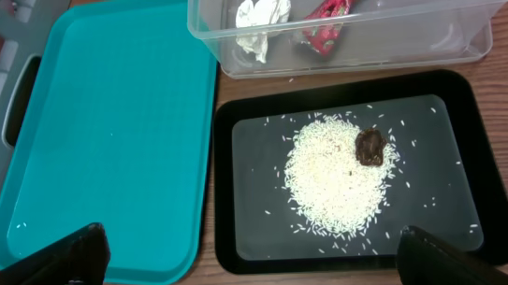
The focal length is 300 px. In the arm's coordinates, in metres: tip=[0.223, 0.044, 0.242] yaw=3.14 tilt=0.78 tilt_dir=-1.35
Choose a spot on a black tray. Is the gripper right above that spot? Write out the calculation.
Black tray: pixel (450, 167)
Spot straight below the gripper: (301, 235)
Error right in the picture: about 0.157 m
Error up in the picture: about 0.066 m
Picture right, in the arm's axes = (cos(yaw), sin(yaw)) = (cos(3.14), sin(3.14)) = (-1.000, 0.002)
Picture up, in the arm's axes = (-sin(yaw), cos(yaw)) = (-0.002, -1.000)
Move = error right * picture right + error up * picture up = 0.157 * (-1.000, 0.002) + 0.066 * (-0.002, -1.000) = (-0.157, -0.066) m
Goal = tip + move = (0.223, 0.044) + (-0.157, -0.066) = (0.066, -0.022) m
Length of the move = sqrt((-0.157)^2 + (-0.066)^2) = 0.170 m
Lined up (within 0.02 m)? 0.170 >= 0.02, so no
